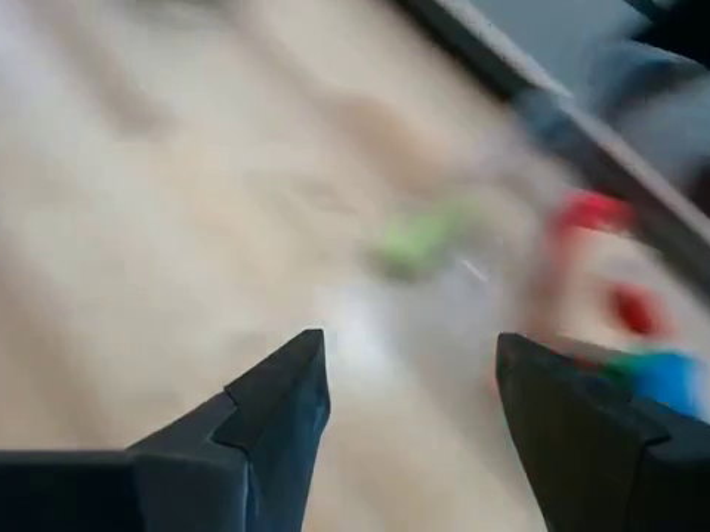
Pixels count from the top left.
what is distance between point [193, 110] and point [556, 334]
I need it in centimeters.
From point [193, 110] to point [556, 334] it is 27.7cm.
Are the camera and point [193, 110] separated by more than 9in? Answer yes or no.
Yes.
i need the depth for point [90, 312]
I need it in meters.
In camera coordinates, point [90, 312] has a depth of 0.289m.
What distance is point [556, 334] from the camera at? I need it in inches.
The depth of point [556, 334] is 9.9in.
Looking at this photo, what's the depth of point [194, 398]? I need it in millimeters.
Looking through the camera, point [194, 398] is about 274mm away.
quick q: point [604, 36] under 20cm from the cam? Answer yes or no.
No.
